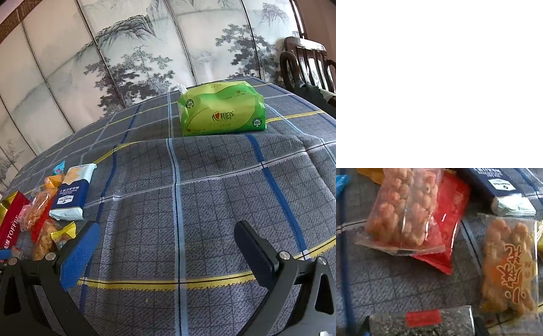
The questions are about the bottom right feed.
[request] Distance between the navy cracker pack seen at 483,176 and the red packet seen at 453,227 please
[reply] about 6.0 cm
[request] What's the z-distance of the surface at 347,223 from the camera?
[reply] about 15.4 cm
[request] I need to know if the surface at 390,241 is closer than 5 cm to the camera.
[reply] no
[request] What's the camera's distance to the surface at 424,212?
[reply] about 12.7 cm
[request] Give me the range from the camera to the surface at 362,318.
[reply] about 11.7 cm
[request] How far away does the surface at 443,213 sit from the point where this was shot?
[reply] about 15.1 cm
[request] Give me the direct distance from the surface at 390,241 to the surface at 443,213.
[reply] about 5.1 cm
